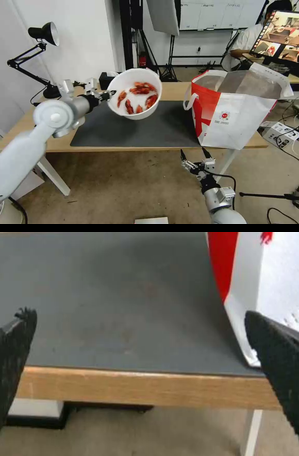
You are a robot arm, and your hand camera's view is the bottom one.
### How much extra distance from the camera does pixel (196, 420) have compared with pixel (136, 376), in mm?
About 1054 millimeters

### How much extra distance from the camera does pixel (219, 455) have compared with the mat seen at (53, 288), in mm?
About 808 millimeters

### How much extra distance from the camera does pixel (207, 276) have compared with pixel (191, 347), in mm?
About 116 millimeters

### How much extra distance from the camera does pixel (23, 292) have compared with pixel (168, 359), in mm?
About 104 millimeters

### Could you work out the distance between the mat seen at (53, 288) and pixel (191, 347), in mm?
About 207 millimeters

